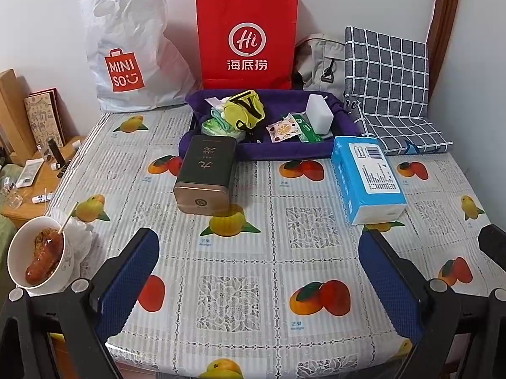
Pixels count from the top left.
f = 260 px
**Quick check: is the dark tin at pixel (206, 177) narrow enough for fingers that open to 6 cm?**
no

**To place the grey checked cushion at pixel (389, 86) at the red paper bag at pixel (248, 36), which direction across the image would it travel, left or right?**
left

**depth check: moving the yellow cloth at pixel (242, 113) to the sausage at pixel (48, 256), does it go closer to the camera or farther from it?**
closer

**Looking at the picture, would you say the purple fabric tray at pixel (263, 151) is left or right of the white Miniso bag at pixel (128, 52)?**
right

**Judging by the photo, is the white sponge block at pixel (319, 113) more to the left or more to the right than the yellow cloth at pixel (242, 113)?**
right

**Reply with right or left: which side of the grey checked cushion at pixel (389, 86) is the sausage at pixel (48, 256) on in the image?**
left

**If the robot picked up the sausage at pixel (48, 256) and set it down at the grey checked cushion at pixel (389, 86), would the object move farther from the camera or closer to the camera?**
farther

